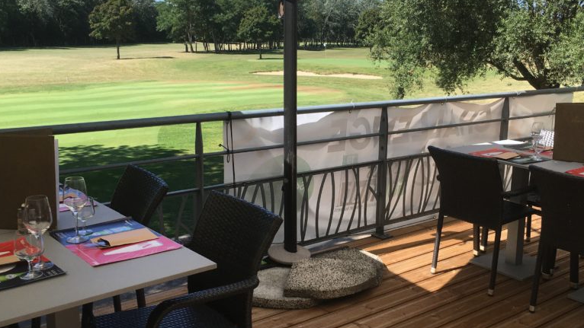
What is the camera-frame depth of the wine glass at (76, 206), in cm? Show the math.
Edge pixels: (75, 176), (75, 243)
Physical size across the line of sight ≈ 23.6 cm
Size in pixels = 243 − 176 = 67 px
Focal length ≈ 630 px
Depth = focal length × physical size ÷ size in pixels = 630 × 23.6 ÷ 67 = 221.9 cm
